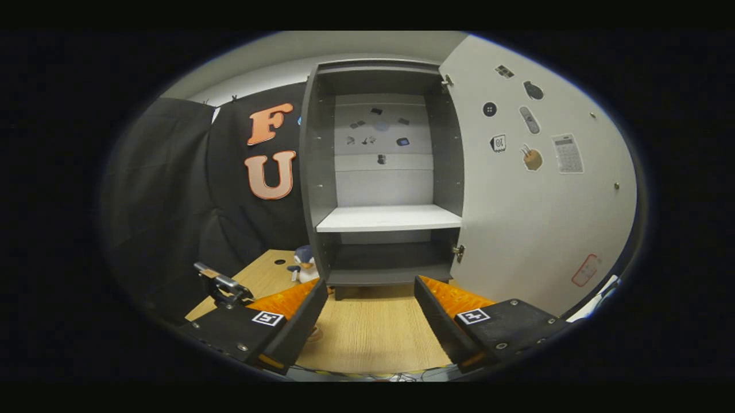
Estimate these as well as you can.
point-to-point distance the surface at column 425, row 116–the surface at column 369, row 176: 0.313 m
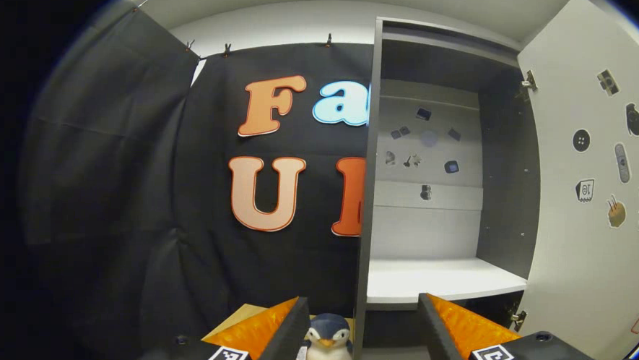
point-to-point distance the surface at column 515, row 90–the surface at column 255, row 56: 1.130 m
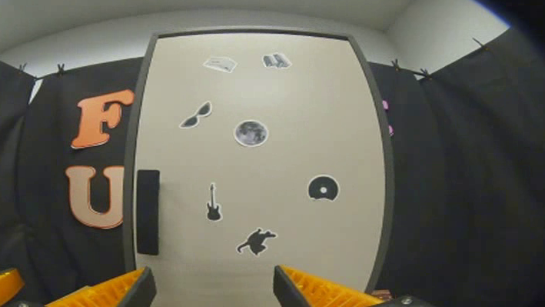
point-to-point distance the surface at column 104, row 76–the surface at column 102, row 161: 0.455 m
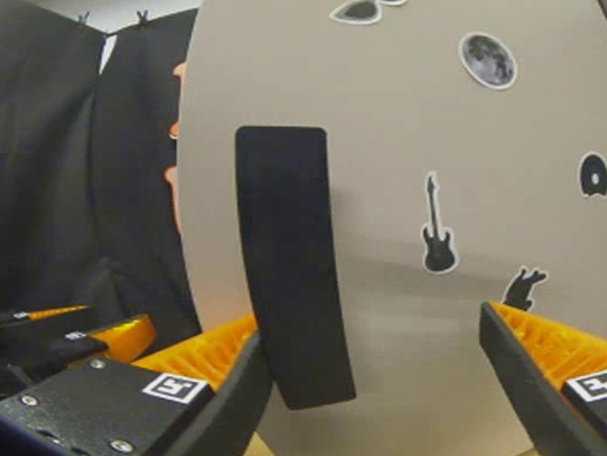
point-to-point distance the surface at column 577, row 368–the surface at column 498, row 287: 0.074 m
